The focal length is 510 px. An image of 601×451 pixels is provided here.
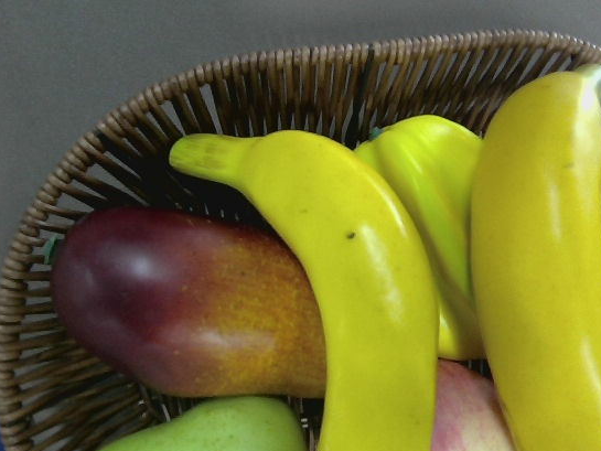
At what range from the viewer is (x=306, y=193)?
156mm

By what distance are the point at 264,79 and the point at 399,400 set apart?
4.75 inches

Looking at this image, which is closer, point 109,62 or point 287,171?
point 287,171

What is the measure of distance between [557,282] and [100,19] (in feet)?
0.647

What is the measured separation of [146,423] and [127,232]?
3.81 inches

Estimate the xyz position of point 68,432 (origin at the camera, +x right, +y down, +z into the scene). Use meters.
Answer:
(-0.089, 0.080, 0.194)

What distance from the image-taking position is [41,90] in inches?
8.24

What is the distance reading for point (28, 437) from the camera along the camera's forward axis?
0.593 ft

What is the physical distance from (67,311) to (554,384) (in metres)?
0.151

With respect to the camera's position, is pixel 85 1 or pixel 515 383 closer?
pixel 515 383

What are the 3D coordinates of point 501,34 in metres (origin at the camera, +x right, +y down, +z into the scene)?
(0.077, -0.073, 0.197)

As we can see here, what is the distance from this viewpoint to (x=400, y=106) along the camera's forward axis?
0.705ft

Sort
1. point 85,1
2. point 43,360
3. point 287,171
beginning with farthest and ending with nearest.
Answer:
1. point 85,1
2. point 43,360
3. point 287,171

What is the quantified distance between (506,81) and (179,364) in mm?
172

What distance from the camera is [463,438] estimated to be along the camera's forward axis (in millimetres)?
167

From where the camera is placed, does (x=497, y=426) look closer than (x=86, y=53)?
Yes

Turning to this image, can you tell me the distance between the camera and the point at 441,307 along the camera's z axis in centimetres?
17.6

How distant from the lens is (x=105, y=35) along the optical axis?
0.212 m

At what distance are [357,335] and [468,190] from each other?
0.066m

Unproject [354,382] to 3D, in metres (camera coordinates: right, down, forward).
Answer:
(0.015, 0.043, 0.140)

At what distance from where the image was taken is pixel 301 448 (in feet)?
0.603

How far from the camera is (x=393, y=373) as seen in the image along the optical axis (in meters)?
0.137

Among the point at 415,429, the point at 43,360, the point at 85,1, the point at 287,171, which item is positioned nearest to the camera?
the point at 415,429
